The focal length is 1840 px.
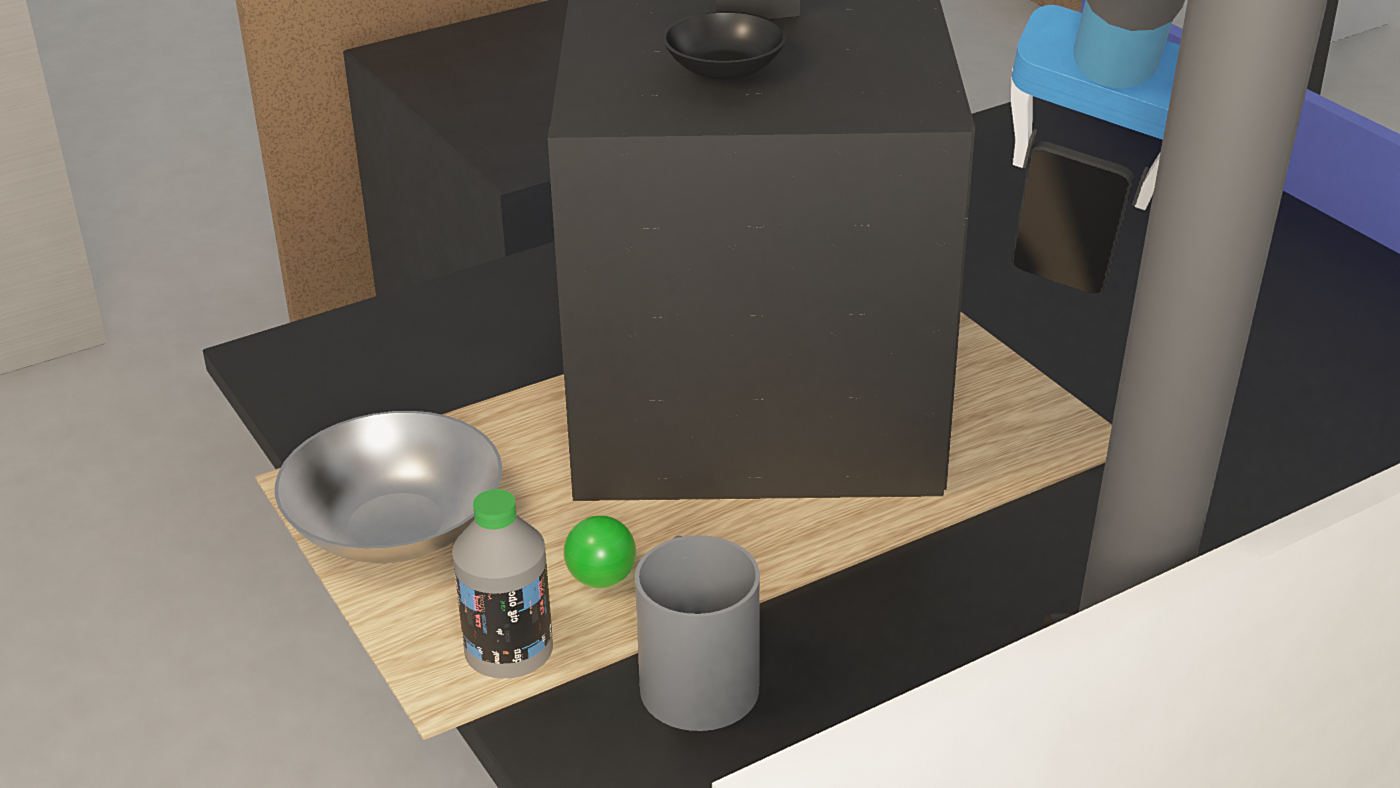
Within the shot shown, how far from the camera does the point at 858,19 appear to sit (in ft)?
4.93

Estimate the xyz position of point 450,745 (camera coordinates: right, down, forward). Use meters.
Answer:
(-0.335, 0.472, 2.468)

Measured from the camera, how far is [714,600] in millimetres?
1351

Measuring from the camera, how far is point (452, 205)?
2633 mm

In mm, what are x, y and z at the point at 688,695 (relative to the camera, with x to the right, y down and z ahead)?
(-8, 212, 1293)

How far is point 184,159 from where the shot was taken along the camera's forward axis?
3878mm

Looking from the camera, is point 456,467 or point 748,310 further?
point 456,467

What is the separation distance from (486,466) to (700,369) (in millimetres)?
200

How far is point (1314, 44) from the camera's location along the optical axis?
863 millimetres

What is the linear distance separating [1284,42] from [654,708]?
682 millimetres

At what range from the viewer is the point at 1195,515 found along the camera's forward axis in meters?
1.06

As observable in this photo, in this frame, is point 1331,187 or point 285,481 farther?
point 1331,187

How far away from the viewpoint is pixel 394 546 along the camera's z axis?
4.598ft

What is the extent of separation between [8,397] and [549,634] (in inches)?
82.76

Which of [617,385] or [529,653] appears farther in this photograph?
[617,385]

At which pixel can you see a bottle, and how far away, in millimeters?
(502,590), 1306 millimeters

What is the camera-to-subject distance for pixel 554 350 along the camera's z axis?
5.642 ft

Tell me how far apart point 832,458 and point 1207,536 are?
1.011 ft

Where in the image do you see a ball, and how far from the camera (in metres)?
(599, 551), 1.400 metres
